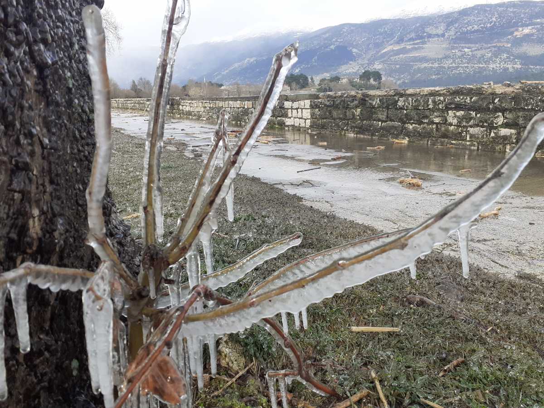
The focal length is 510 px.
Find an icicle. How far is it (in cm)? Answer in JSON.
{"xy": [21, 312], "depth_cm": 56.7}
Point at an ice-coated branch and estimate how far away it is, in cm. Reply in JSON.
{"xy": [101, 139], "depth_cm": 53.0}
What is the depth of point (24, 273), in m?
0.543
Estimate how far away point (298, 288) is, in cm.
55.3
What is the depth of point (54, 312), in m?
0.732
